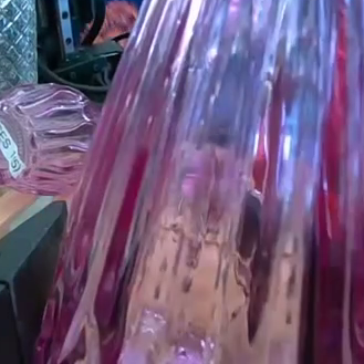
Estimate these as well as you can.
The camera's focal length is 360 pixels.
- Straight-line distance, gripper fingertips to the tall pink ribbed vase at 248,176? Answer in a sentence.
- The straight-line distance between the gripper tips and the tall pink ribbed vase at 248,176 is 46 mm.
